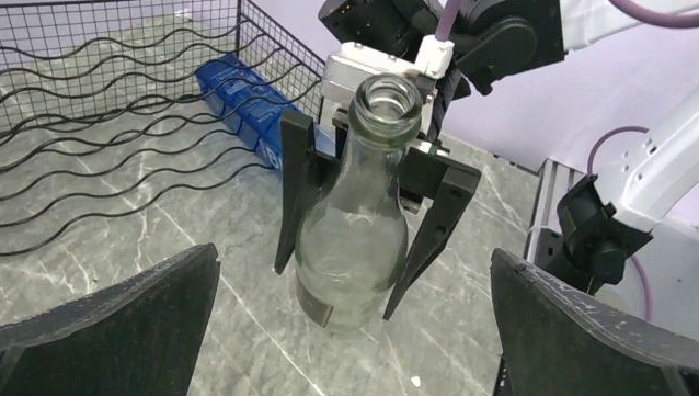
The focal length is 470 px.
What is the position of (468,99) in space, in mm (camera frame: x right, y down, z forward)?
(199, -164, 778)

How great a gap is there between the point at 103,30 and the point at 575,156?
78.2 cm

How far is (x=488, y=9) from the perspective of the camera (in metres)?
0.312

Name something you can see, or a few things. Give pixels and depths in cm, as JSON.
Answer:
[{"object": "wine bottle", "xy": [353, 234], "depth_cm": 28.5}]

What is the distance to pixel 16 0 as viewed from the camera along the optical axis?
0.616m

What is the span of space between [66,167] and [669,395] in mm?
603

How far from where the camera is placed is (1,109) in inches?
23.06

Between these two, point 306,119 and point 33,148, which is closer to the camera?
point 306,119

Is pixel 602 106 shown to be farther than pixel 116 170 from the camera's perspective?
Yes

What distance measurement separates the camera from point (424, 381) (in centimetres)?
44.2

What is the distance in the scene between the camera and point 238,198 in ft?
1.849

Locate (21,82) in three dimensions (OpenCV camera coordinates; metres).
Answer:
(-0.422, -0.148, 0.627)

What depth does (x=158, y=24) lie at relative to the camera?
0.820 metres

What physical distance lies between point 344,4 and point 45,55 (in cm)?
55.5

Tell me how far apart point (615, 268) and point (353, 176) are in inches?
13.95

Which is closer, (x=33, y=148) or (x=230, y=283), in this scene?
(x=230, y=283)

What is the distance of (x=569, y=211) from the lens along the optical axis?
487 mm

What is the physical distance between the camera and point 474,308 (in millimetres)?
518
